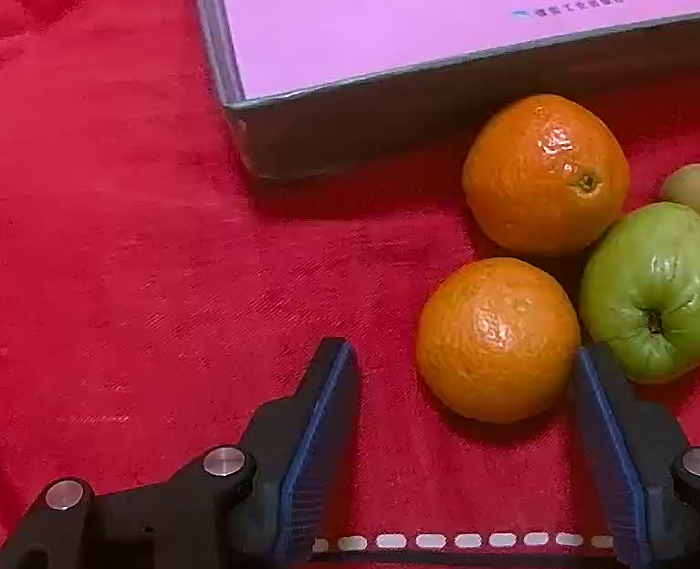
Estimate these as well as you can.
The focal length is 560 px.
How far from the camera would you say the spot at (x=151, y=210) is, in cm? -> That's 14.5 cm.
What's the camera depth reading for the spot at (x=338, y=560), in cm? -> Looks like 12.2 cm.
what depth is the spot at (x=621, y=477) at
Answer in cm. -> Maybe 8.0 cm.
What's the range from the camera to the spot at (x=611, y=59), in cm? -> Roughly 12.9 cm from the viewpoint.
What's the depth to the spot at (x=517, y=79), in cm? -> Somewhere near 12.8 cm.
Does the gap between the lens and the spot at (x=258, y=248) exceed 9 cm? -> Yes.
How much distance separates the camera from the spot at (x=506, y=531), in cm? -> 12.4 cm, roughly.
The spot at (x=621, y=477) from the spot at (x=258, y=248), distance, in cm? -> Estimated: 9.8 cm.
